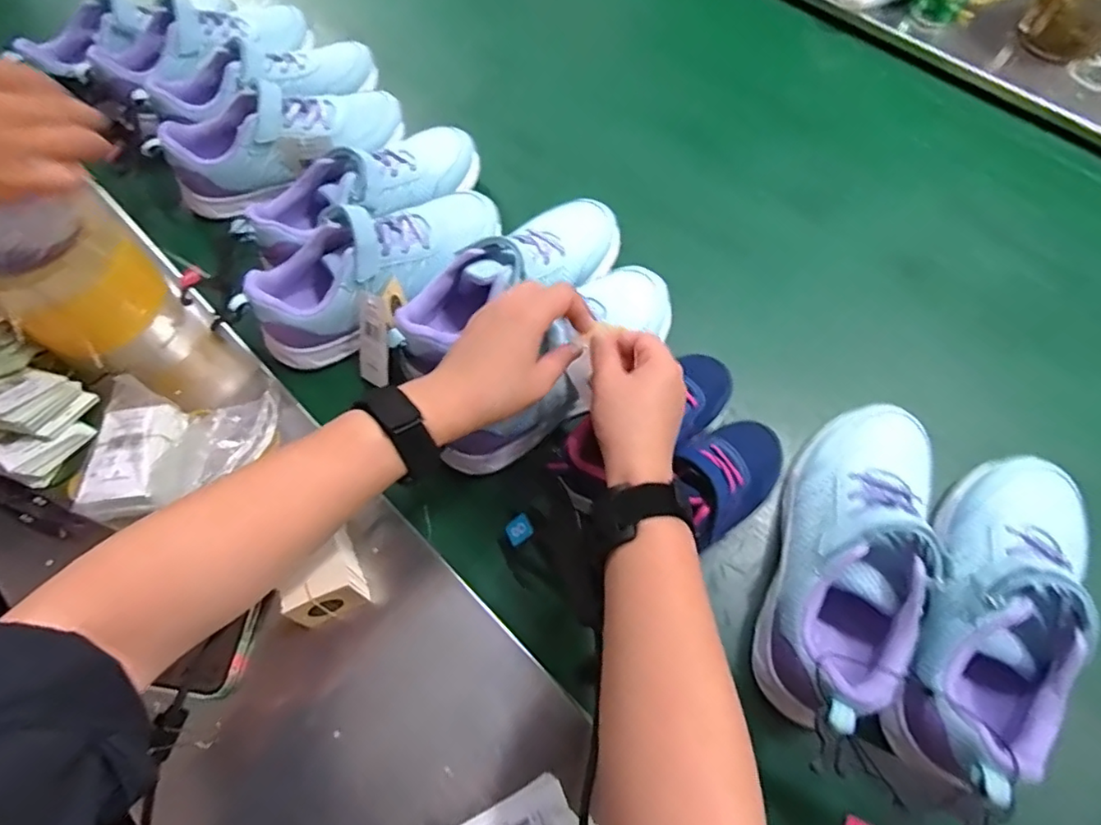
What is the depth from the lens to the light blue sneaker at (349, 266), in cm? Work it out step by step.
Edges: (274, 357), (479, 192)
True size across the line of sight ≈ 23.6 cm
Size in pixels = √((479 - 274)² + (357 - 192)²) = 263 px
Focal length ≈ 580 px
Distance from the camera = focal length · true size / size in pixels = 580 · 23.6 / 263 = 52.0 cm
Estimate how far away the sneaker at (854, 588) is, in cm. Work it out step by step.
Edges: (878, 403), (813, 728)
True size across the line of sight ≈ 23.6 cm
Size in pixels = √((878 - 813)² + (728 - 403)²) = 331 px
Distance from the camera = focal length · true size / size in pixels = 580 · 23.6 / 331 = 41.4 cm
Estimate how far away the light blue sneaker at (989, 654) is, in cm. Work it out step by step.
Edges: (1046, 460), (960, 788)
True size across the line of sight ≈ 22.2 cm
Size in pixels = √((1046 - 960)² + (788 - 460)²) = 339 px
Distance from the camera = focal length · true size / size in pixels = 580 · 22.2 / 339 = 38.0 cm
